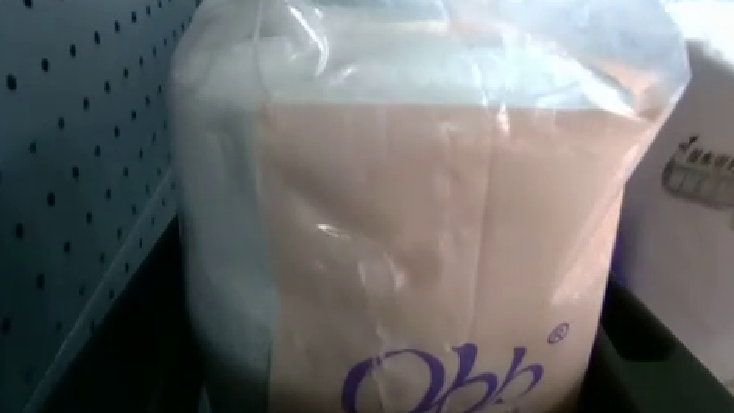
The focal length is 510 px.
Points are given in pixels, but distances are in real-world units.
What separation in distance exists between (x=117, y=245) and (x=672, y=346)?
10.34 inches

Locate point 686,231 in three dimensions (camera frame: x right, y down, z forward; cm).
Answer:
(9.0, 0.7, 15.1)

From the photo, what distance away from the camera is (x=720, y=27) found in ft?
0.508

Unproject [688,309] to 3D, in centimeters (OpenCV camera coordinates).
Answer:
(9.2, 3.0, 15.4)

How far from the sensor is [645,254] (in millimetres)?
165

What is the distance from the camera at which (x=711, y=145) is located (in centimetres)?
14.2

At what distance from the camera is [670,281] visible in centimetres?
15.7

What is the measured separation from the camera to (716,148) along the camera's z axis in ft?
0.463

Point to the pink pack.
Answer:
[407, 250]

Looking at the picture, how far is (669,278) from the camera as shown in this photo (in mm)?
158

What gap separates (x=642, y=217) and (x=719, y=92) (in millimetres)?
42

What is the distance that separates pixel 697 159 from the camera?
146mm

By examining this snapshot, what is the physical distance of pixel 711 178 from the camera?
0.468ft
